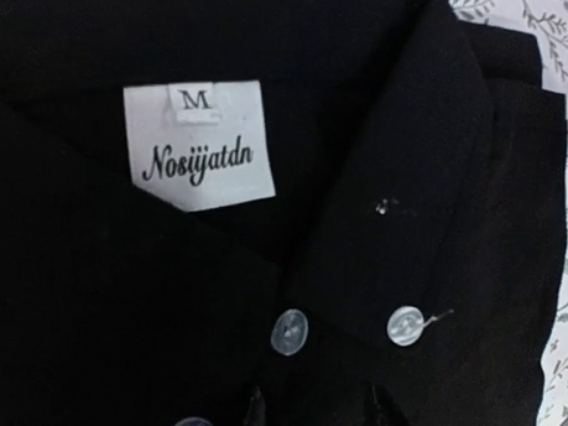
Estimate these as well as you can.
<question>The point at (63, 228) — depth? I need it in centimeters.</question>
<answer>7.2</answer>
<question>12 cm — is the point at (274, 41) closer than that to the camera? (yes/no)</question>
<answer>yes</answer>
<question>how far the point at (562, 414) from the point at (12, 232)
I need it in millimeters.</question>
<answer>371</answer>
